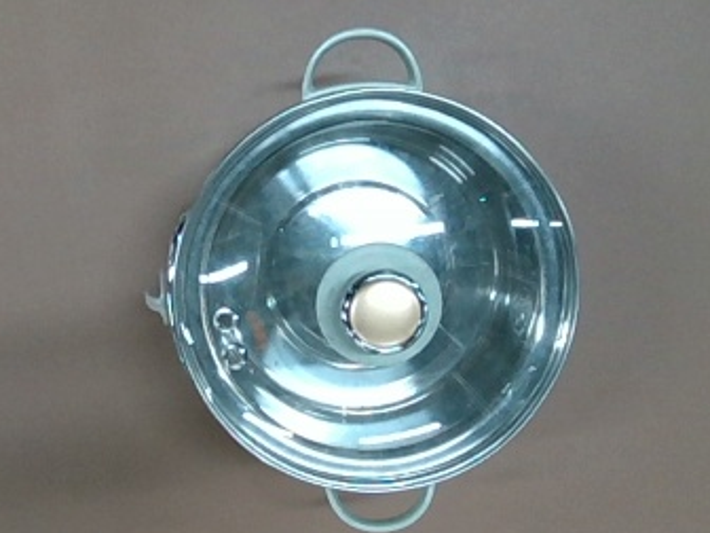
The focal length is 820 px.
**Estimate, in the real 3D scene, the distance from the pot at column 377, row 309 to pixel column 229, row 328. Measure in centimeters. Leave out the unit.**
12.4

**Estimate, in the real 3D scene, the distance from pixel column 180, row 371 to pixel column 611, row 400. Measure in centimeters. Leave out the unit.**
33.4

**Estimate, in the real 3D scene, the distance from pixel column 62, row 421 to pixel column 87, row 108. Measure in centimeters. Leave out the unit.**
23.9

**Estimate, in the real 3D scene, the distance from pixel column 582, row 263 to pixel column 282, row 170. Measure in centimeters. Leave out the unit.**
25.0

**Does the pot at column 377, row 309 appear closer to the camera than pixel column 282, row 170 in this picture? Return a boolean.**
True

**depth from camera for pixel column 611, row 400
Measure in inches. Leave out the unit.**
25.6

